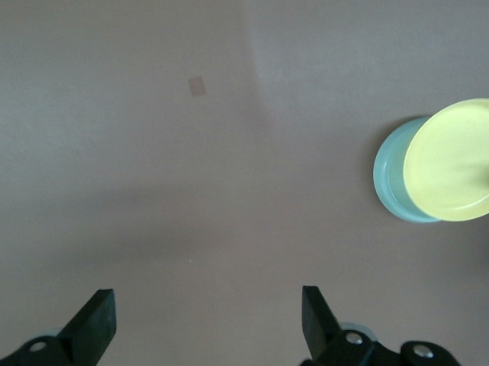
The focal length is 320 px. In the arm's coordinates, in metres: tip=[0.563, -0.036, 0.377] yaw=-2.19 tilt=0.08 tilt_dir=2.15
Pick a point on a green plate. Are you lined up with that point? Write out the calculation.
Green plate: pixel (387, 178)
Spot straight below the gripper: (230, 174)
Offset right in the picture ~ 0.256 m
Offset up in the picture ~ -0.006 m
Picture right, in the arm's axes = (cos(yaw), sin(yaw)) = (cos(-2.19), sin(-2.19)) = (-0.580, -0.814)
Picture up, in the arm's axes = (-sin(yaw), cos(yaw)) = (0.814, -0.580)
Move = offset right * picture right + offset up * picture up = 0.256 * (-0.580, -0.814) + (-0.006) * (0.814, -0.580) = (-0.153, -0.205) m
Goal = tip + move = (0.563, -0.036) + (-0.153, -0.205) = (0.410, -0.241) m
Length of the move = sqrt((-0.153)**2 + (-0.205)**2) = 0.256 m
Lined up (within 0.02 m)? 0.256 >= 0.02, so no
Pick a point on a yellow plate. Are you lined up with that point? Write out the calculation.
Yellow plate: pixel (452, 162)
Spot straight below the gripper: (230, 174)
Offset right in the picture ~ 0.324 m
Offset up in the picture ~ 0.027 m
Picture right, in the arm's axes = (cos(yaw), sin(yaw)) = (cos(-2.19), sin(-2.19)) = (-0.580, -0.814)
Picture up, in the arm's axes = (-sin(yaw), cos(yaw)) = (0.814, -0.580)
Move = offset right * picture right + offset up * picture up = 0.324 * (-0.580, -0.814) + 0.027 * (0.814, -0.580) = (-0.166, -0.279) m
Goal = tip + move = (0.563, -0.036) + (-0.166, -0.279) = (0.397, -0.315) m
Length of the move = sqrt((-0.166)**2 + (-0.279)**2) = 0.325 m
Lined up (within 0.02 m)? 0.325 >= 0.02, so no
